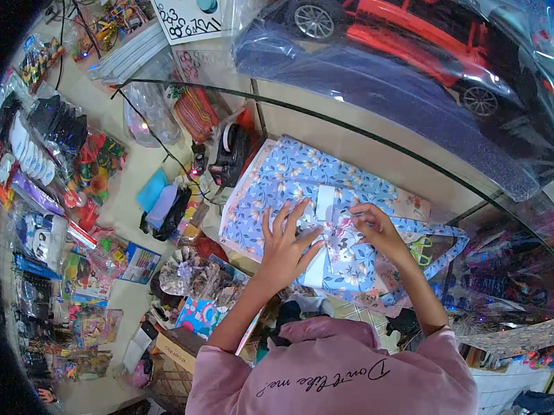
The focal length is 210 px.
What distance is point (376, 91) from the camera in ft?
0.306

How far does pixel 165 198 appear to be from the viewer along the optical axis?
1.039m

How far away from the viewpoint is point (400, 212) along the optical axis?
1.574ft

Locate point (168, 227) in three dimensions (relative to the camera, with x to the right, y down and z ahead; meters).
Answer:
(-0.569, 0.101, 1.003)

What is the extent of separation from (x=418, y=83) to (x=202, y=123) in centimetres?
55.3

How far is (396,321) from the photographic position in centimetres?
119.8

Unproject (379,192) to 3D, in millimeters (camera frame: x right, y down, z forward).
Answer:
(264, -40, 506)

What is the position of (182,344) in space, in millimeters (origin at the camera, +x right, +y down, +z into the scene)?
(-405, 553, 678)

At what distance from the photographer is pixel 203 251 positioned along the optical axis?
47.38 inches

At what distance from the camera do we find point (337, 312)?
1.287 m

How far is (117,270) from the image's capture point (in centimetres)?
85.5

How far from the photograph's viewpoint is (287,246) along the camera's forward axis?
0.339 m

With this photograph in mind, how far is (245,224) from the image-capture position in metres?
0.532

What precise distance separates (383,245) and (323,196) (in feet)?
0.538
